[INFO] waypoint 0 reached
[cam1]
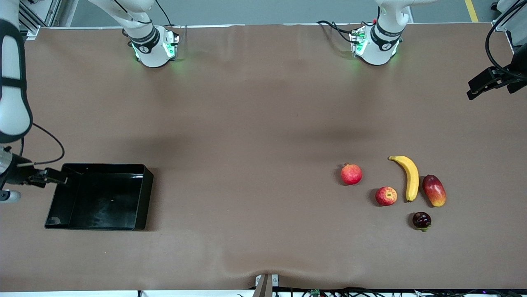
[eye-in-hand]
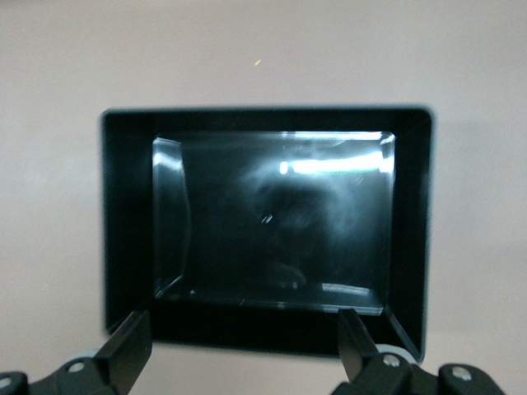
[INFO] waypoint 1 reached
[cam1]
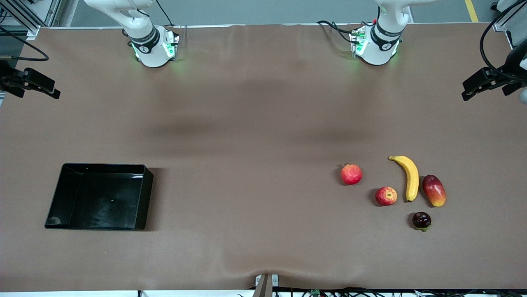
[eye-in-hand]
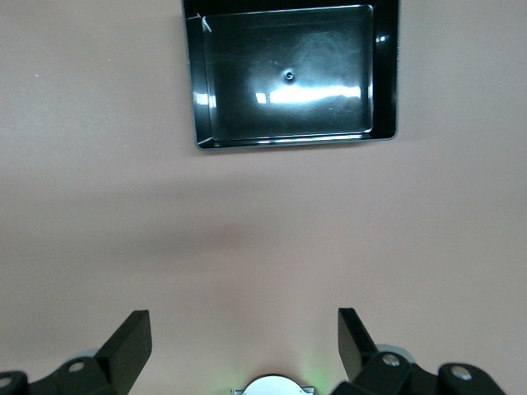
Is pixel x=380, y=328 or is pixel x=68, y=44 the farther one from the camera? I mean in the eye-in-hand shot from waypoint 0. Pixel x=68, y=44
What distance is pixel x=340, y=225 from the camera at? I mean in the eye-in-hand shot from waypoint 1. 63.1 centimetres
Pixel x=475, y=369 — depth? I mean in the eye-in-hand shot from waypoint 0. 9.5 centimetres
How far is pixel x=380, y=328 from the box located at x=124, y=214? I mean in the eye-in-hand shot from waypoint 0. 32.4 centimetres
